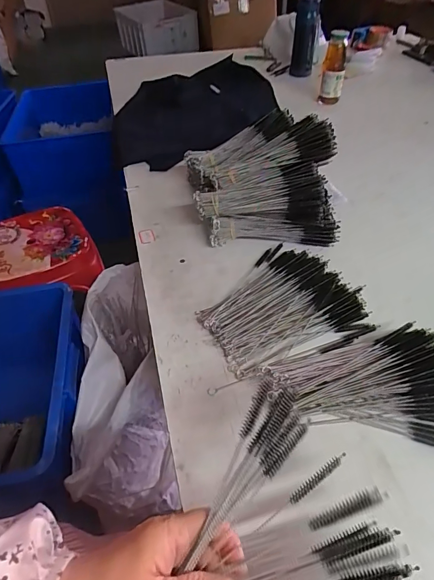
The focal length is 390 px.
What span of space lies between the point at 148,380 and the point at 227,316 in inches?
9.47

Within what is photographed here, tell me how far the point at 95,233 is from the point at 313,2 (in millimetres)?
1053

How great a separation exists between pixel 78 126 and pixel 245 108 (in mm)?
992

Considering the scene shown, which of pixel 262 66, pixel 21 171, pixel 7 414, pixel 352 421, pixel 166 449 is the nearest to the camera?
pixel 352 421

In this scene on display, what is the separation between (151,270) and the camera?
2.018ft

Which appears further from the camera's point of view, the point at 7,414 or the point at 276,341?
the point at 7,414

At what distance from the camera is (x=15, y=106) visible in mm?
1667

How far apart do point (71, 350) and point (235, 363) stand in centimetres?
40.6

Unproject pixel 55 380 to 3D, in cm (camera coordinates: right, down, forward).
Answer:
(-26.7, 14.9, 65.0)

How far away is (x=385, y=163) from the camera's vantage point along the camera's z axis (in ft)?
2.75

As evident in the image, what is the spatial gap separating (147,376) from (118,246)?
39.90 inches

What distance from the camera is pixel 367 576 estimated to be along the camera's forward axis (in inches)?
10.31

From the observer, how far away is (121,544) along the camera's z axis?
10.03 inches

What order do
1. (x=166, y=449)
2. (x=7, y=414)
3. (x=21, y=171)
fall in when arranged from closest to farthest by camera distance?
1. (x=166, y=449)
2. (x=7, y=414)
3. (x=21, y=171)

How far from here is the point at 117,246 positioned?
5.209 feet

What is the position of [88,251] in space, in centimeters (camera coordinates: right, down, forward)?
(-33.1, -10.0, 101.3)

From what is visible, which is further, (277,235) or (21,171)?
(21,171)

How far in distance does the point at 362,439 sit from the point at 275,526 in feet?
0.41

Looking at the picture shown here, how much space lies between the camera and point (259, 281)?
0.56 meters

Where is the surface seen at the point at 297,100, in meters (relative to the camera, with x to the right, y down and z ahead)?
(0.234, -0.552, 1.147)

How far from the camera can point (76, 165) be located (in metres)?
1.38

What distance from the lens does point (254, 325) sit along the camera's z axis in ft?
1.66

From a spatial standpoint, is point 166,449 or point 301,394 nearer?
point 301,394
